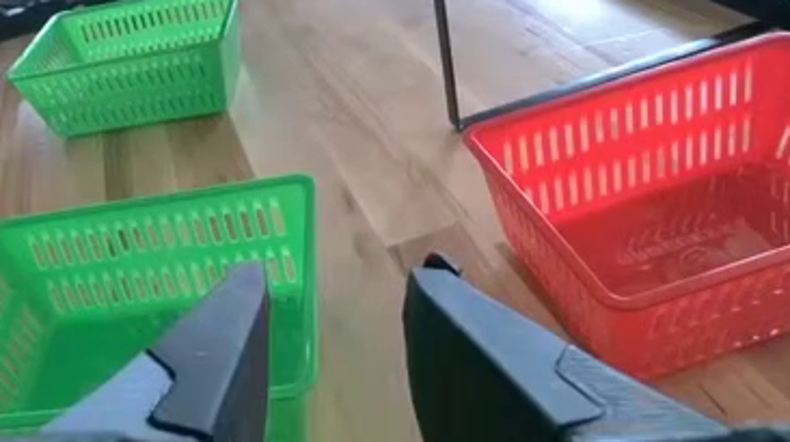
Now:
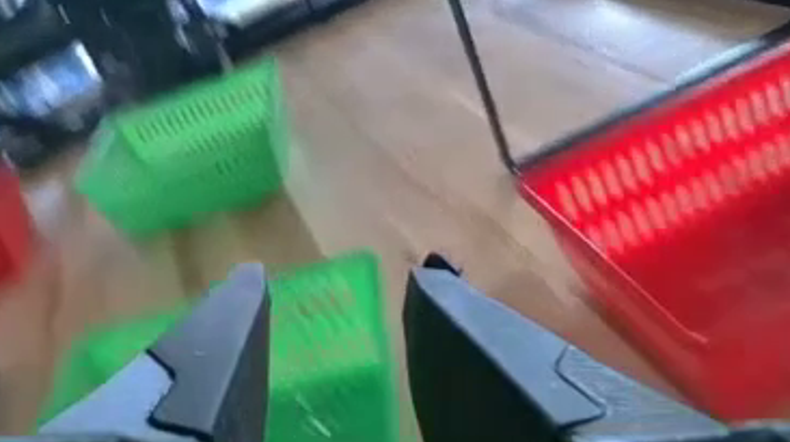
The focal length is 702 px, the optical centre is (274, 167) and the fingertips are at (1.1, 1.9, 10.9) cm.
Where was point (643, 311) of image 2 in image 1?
[568, 270]
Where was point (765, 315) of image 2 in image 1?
[682, 287]
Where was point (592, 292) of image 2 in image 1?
[513, 245]
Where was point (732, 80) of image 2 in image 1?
[685, 68]
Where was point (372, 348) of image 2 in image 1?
[297, 270]
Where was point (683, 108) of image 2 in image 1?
[634, 88]
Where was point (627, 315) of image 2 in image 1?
[543, 270]
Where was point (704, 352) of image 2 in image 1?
[620, 313]
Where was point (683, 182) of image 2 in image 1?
[620, 158]
